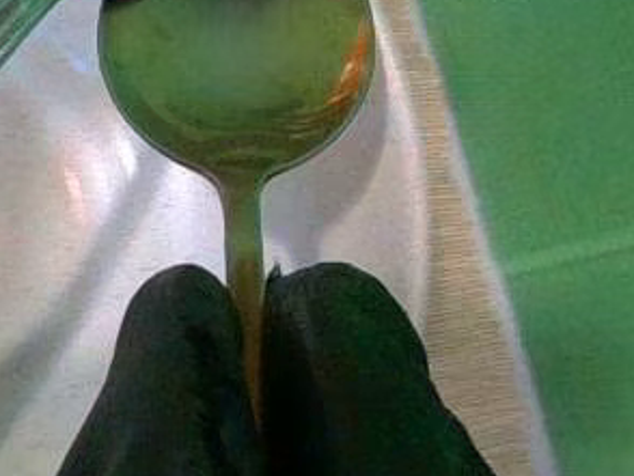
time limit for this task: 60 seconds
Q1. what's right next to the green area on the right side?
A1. a beige ribbed strip

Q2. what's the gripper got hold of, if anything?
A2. it's holding a shiny spoon by the handle.

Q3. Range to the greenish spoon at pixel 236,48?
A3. 13 cm

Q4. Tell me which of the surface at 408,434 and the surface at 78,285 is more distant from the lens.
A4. the surface at 78,285

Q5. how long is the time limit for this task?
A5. the time limit is 60 seconds.

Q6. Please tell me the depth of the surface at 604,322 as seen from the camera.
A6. 21 cm

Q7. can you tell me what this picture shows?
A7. a close-up of two dark gripper fingers holding a shiny, greenish spoon over a whitish surface, with a beige strip and a green area off to the right.

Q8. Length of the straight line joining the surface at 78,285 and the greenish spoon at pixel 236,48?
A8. 6 cm

